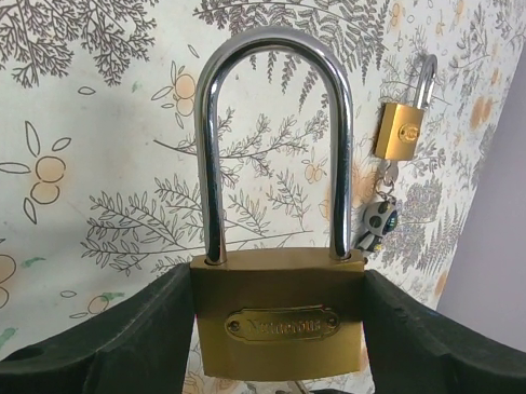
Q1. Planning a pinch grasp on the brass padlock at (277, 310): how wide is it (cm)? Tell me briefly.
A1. 4.6 cm wide.

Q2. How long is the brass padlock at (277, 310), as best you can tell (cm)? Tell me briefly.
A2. That's around 11.3 cm.

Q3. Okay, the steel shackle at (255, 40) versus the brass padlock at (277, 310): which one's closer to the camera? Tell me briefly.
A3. The steel shackle is nearer the lens.

